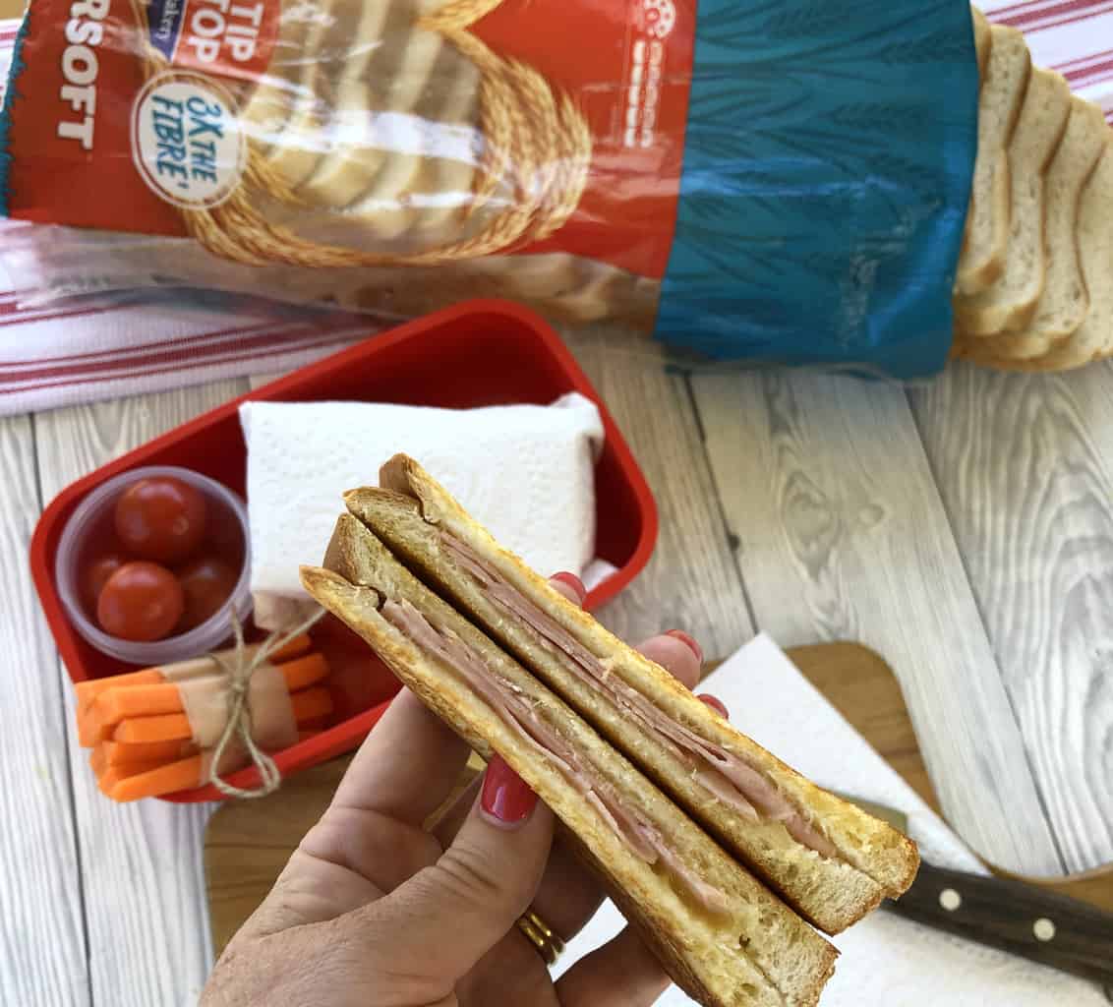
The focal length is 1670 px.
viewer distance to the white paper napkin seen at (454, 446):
20 in
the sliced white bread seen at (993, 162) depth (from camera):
20 in
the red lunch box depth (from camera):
21 in
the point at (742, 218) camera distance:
20 in
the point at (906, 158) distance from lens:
20 in
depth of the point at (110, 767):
18 in
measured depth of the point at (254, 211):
19 in
